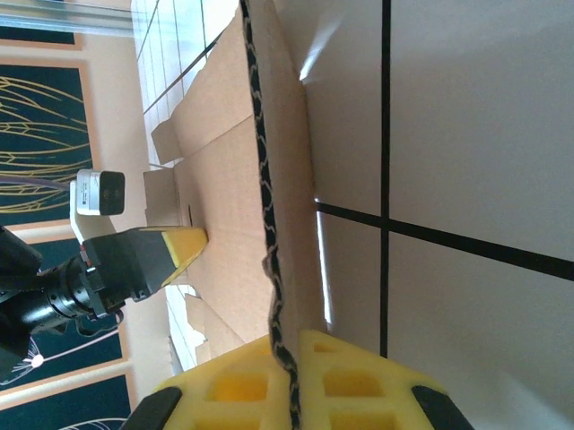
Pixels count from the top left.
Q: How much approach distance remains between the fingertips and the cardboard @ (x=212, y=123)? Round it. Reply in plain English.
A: Approx. 0.20 m.
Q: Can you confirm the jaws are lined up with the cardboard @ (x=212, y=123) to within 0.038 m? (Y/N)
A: N
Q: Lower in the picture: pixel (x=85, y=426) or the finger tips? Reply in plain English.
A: In the picture, pixel (x=85, y=426) appears lower than the finger tips.
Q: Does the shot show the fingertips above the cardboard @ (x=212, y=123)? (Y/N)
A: N.
